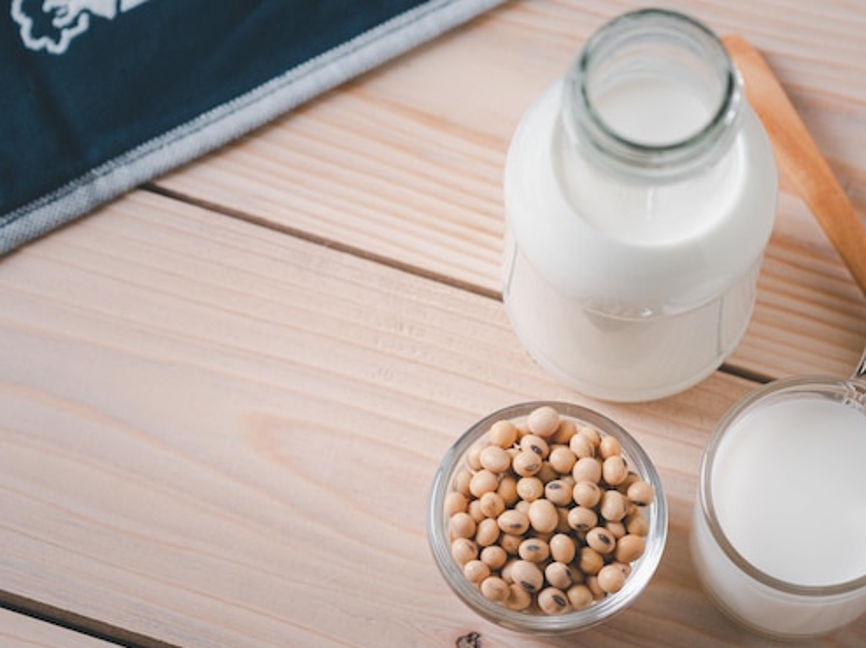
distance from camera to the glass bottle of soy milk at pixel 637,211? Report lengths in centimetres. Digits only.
52.5
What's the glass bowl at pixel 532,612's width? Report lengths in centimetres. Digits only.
7.3
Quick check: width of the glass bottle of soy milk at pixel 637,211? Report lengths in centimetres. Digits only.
7.4
